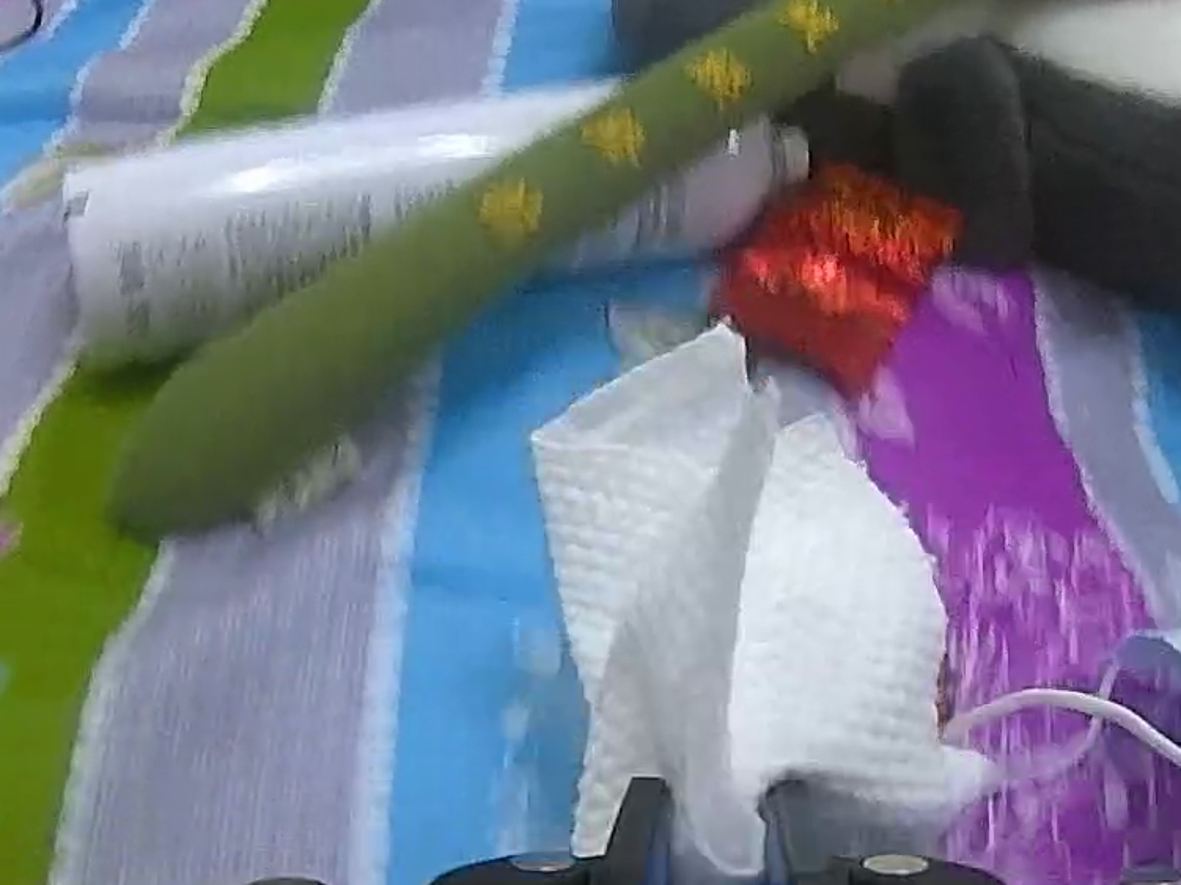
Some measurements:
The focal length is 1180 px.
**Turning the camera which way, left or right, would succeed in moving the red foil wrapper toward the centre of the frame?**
Right.

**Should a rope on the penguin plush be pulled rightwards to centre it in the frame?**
No.

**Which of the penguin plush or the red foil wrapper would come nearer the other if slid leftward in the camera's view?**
The penguin plush.

